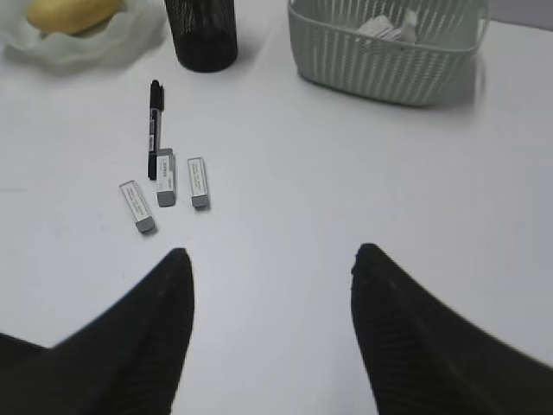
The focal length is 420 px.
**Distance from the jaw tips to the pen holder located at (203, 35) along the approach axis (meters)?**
approx. 0.401 meters

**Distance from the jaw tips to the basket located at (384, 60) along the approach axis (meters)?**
approx. 0.345 meters

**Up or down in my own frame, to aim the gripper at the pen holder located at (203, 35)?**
up

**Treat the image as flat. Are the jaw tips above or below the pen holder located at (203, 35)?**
below

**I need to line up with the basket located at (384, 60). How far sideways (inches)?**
right by 4.6 inches

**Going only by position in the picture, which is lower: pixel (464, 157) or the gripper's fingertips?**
the gripper's fingertips

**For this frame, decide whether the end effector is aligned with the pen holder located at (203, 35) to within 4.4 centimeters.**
no

